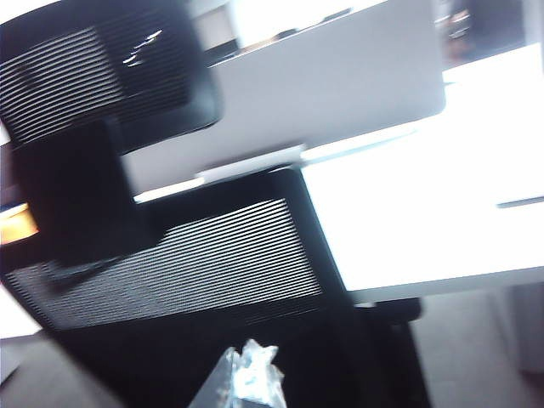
Q1. Is it the spot at (119, 139) or the spot at (248, 79) that's farther from the camera? Tell me briefly.
A1. The spot at (248, 79), by depth.

Q2. hey which is further back, the spot at (291, 221) or the spot at (464, 234)
Tell me briefly.
A2. The spot at (464, 234) is the more distant one.

Q3. Estimate depth: the spot at (307, 161). Tell me briefly.
A3. Somewhere near 1144 millimetres.

Q4. the spot at (161, 49) further from lens than the spot at (397, 87)
Return a boolean.
A4. false

Q5. The spot at (397, 87) from the spot at (161, 49), distance? Tell me briefly.
A5. It comes to 805 millimetres.

